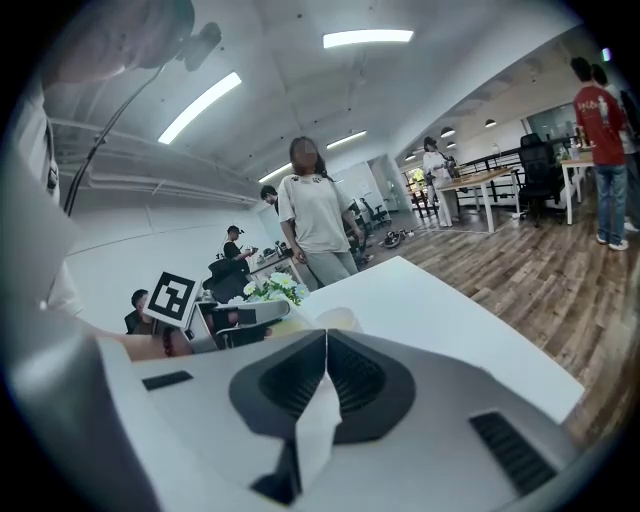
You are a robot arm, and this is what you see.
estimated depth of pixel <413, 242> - 248.5 centimetres.
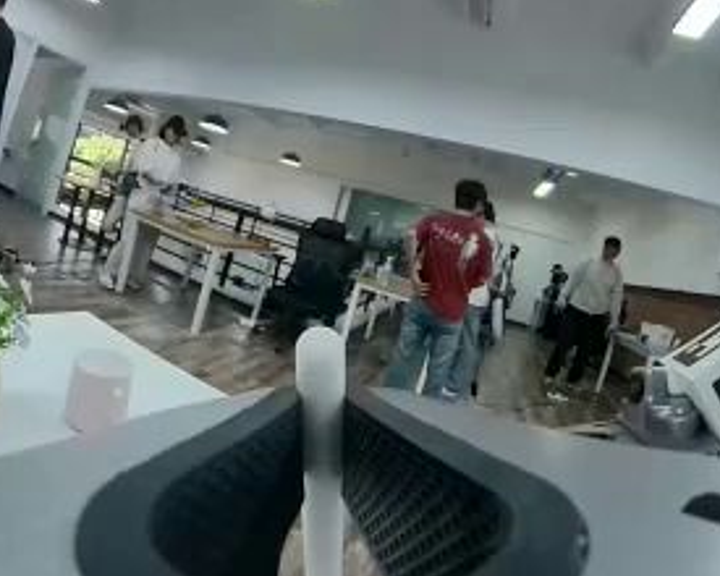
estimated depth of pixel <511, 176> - 535.0 centimetres.
